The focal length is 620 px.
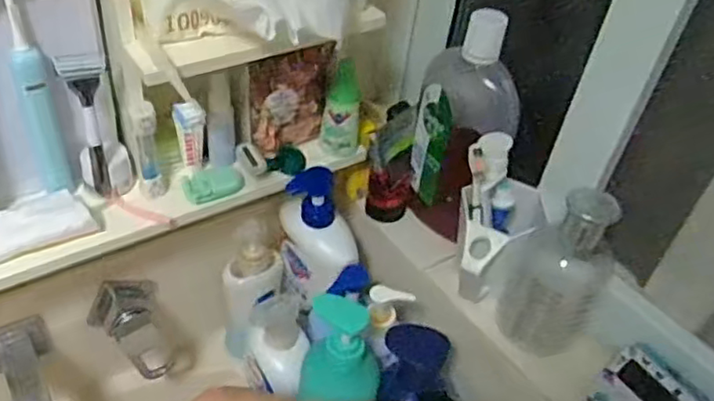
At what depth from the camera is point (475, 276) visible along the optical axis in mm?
595

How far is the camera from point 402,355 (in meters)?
0.63

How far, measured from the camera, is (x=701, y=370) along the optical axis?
21.75 inches

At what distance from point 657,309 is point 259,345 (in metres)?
0.39

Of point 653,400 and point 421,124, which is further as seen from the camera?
point 421,124

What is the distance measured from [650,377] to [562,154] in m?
0.20

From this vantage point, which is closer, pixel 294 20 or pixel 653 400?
pixel 294 20

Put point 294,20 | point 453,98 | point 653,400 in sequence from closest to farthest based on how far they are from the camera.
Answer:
point 294,20
point 653,400
point 453,98

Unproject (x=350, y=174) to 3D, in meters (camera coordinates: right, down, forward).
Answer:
(-0.011, -0.031, 0.745)

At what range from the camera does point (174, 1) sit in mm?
476

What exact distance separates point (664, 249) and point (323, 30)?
35.1 cm

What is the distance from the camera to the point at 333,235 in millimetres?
671

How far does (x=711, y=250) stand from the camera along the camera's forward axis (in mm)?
551

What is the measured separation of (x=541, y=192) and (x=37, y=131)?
47.3 cm

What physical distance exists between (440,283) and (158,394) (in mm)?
361

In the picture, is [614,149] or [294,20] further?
[614,149]

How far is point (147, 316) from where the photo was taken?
2.091 feet

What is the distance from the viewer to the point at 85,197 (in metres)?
0.58

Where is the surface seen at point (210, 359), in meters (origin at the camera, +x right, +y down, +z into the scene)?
(-0.183, 0.196, 0.746)

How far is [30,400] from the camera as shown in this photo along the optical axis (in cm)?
54.7

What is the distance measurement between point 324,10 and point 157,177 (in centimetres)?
22.5

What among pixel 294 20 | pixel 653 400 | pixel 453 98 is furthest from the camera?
pixel 453 98

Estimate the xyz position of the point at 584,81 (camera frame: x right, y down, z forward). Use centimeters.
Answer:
(18.7, -10.0, 55.6)
